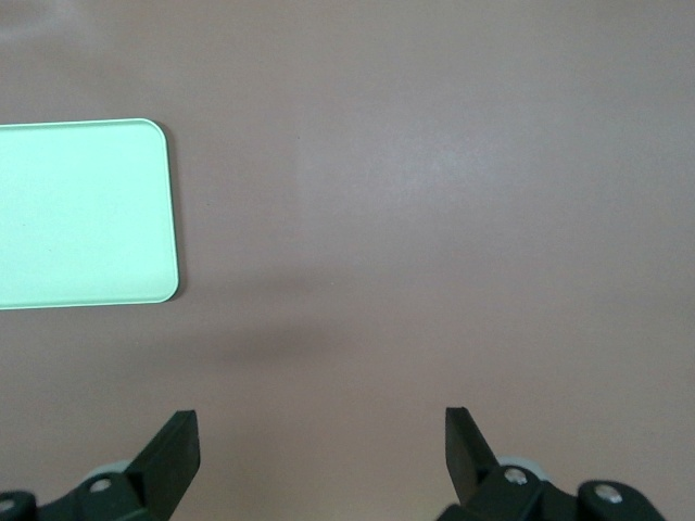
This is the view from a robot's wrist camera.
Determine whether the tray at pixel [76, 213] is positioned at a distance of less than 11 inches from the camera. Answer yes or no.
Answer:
no
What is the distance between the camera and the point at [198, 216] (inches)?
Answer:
24.2
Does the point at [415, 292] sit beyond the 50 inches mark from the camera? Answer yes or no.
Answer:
no
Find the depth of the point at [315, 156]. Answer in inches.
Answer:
23.8
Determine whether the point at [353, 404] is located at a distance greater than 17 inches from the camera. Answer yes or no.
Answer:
yes
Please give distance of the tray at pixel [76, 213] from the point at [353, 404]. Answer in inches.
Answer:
19.8
